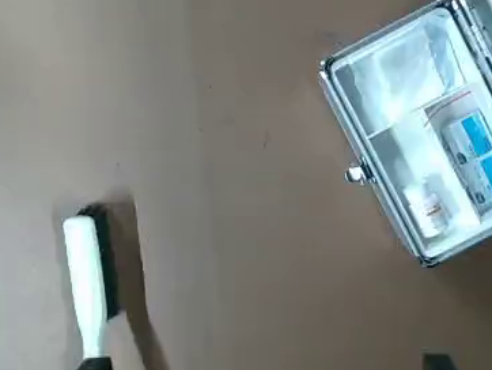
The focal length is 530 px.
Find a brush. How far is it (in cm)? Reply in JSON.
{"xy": [86, 270], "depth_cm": 64.4}
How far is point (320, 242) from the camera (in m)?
0.682
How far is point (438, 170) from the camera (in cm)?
58.4
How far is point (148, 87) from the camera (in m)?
0.672
